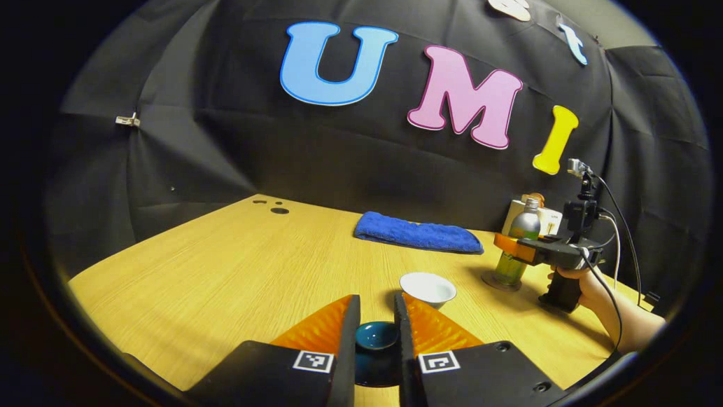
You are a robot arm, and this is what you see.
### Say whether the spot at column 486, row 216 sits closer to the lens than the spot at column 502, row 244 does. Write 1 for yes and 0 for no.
0

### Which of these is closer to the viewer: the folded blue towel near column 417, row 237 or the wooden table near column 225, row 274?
The wooden table

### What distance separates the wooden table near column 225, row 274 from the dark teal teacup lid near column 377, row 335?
Around 26.2 cm

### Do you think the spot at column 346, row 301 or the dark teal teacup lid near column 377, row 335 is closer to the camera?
The dark teal teacup lid near column 377, row 335

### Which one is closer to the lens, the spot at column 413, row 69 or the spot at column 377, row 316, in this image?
The spot at column 377, row 316

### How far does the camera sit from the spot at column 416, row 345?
Around 8.1 cm

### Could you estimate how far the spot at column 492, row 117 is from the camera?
Around 57.5 cm

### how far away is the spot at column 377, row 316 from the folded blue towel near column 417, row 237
Around 33.1 cm

